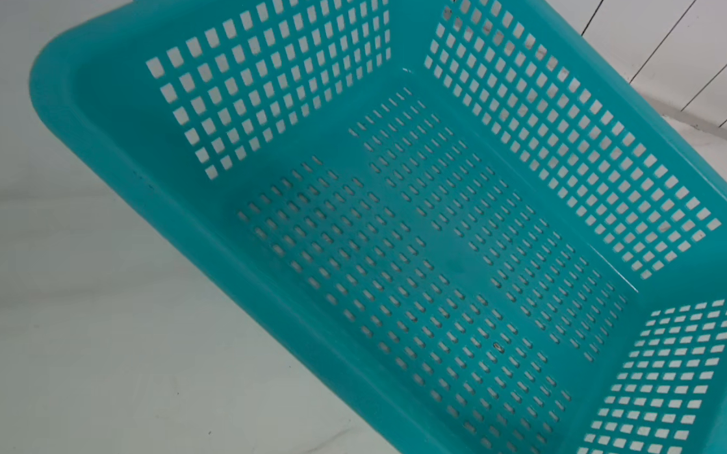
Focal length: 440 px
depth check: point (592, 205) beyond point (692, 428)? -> Yes
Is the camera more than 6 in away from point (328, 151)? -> Yes
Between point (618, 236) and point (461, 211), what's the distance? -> Approx. 5.1 in
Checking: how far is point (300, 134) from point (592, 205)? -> Approx. 8.9 in
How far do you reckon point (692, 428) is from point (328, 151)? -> Approx. 11.6 in
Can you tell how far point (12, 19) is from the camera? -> Approx. 14.3 in
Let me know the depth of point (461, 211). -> Approx. 13.4 in
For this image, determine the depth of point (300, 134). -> Approx. 13.5 in
